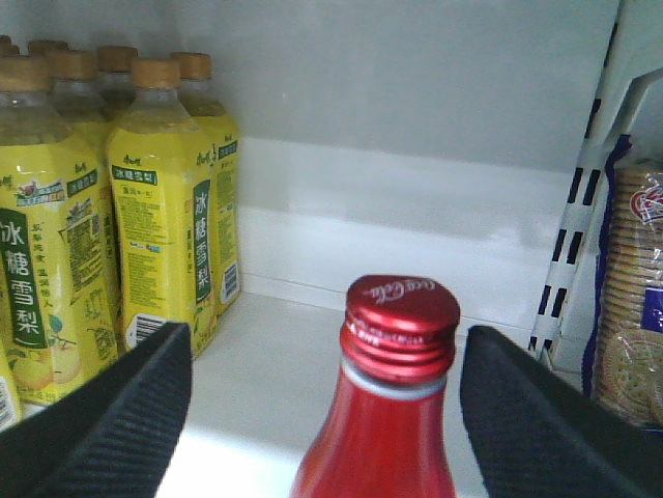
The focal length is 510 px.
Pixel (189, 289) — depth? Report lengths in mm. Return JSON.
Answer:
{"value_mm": 367}
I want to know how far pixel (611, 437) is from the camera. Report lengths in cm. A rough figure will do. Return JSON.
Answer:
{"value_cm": 7}
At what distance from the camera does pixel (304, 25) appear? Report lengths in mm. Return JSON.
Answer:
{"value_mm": 389}
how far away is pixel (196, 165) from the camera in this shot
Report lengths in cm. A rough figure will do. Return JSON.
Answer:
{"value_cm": 34}
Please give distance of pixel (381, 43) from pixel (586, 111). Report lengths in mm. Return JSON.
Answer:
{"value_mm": 153}
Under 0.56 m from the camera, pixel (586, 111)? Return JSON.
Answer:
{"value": true}
